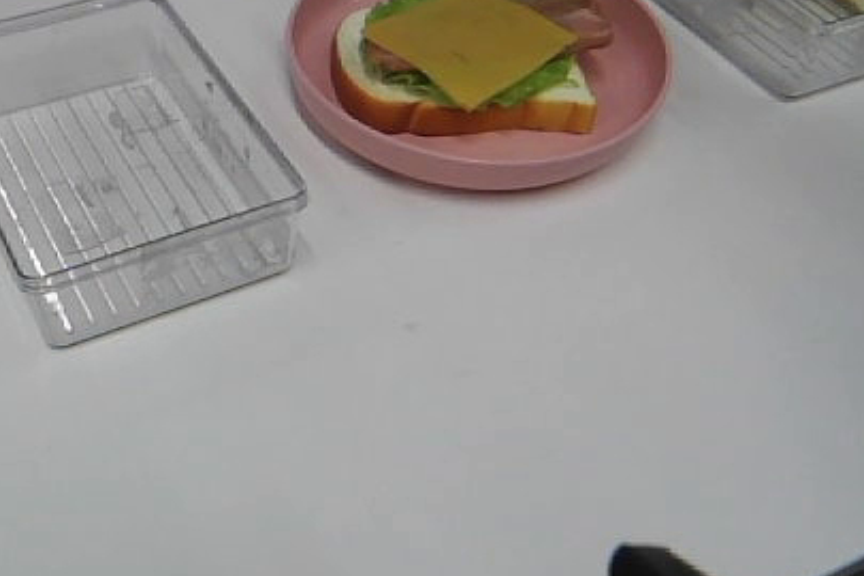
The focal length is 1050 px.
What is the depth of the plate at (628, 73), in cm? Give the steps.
Actual size ≈ 20.3 cm
Edges: (291, 64), (670, 64)
Size in the image = 670 - 291 = 379 px
Distance = focal length × actual size / size in the image = 1050 × 20.3 / 379 = 56.2 cm
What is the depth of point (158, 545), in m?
0.41
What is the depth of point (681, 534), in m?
0.41
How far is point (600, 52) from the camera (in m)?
0.61
